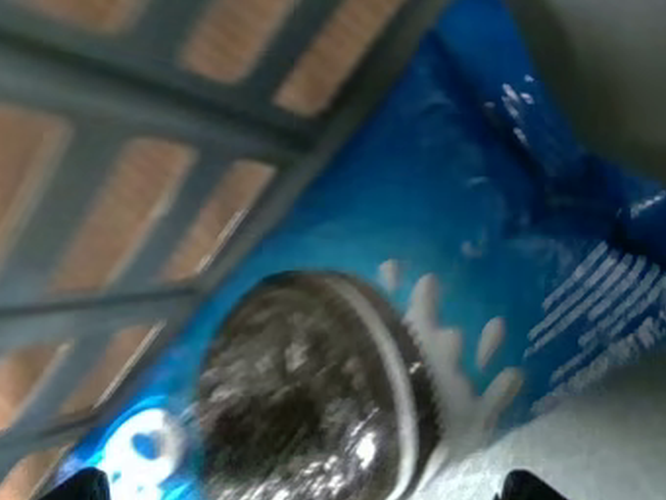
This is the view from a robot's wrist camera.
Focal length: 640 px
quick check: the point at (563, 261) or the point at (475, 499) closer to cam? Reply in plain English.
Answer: I'd say the point at (563, 261).
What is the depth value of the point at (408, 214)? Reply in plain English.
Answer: The camera is 9.8 centimeters from the point at (408, 214).
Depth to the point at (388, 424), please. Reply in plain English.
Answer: About 9.4 centimeters from the camera.
